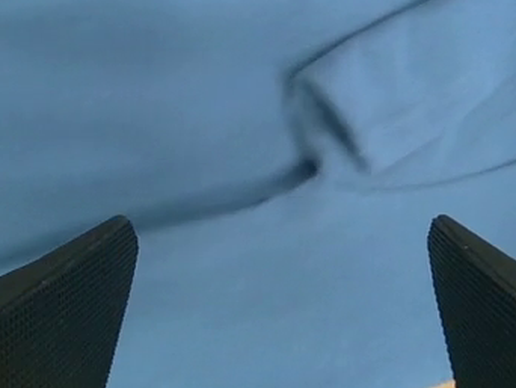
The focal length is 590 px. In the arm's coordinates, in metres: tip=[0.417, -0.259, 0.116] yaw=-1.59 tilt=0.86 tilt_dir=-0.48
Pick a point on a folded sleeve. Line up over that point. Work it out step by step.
Folded sleeve: at (465, 43)
Spot straight below the gripper: (175, 166)
Error right in the picture ~ 0.147 m
Error up in the picture ~ 0.050 m
Picture right, in the arm's axes = (cos(yaw), sin(yaw)) = (cos(-1.59), sin(-1.59)) = (-0.019, -1.000)
Picture up, in the arm's axes = (-sin(yaw), cos(yaw)) = (1.000, -0.019)
Move = error right * picture right + error up * picture up = 0.147 * (-0.019, -1.000) + 0.050 * (1.000, -0.019) = (0.047, -0.148) m
Goal = tip + move = (0.417, -0.259) + (0.047, -0.148) = (0.464, -0.407) m
Distance to move = sqrt(0.047**2 + (-0.148)**2) = 0.155 m
Lined up before moving (within 0.02 m)? 0.155 >= 0.02, so no
